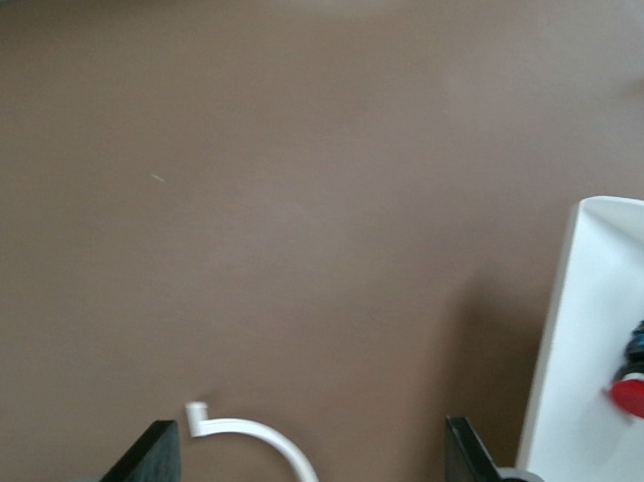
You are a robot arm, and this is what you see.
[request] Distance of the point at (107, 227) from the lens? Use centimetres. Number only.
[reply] 37.9
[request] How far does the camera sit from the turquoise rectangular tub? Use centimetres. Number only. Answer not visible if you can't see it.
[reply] not visible
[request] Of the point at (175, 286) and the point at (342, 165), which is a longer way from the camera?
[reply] point at (342, 165)
